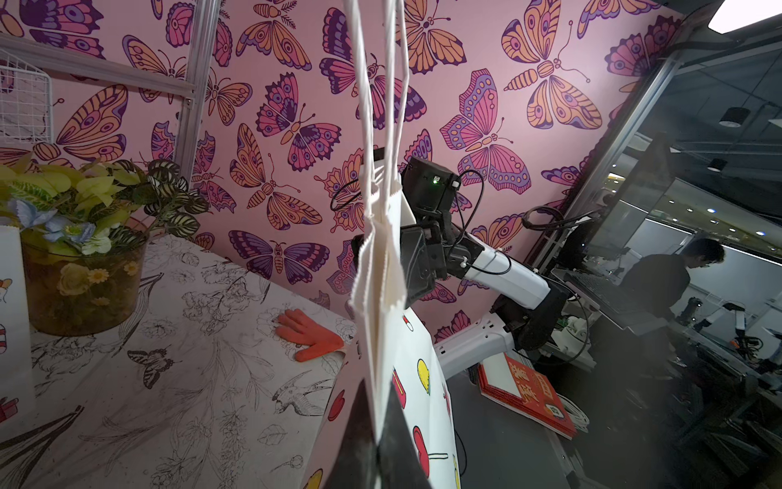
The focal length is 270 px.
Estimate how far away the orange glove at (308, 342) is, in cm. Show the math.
Actual span ≈ 14.4 cm
Endpoints: (278, 321), (326, 354)
Span in pixels = √((326 − 278)² + (354 − 321)²) = 58 px
Distance from the camera = focal length × actual span / span in pixels = 270 × 14.4 / 58 = 67.0 cm
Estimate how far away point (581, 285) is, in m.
0.628
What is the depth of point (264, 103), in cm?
72.2
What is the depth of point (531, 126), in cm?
64.1
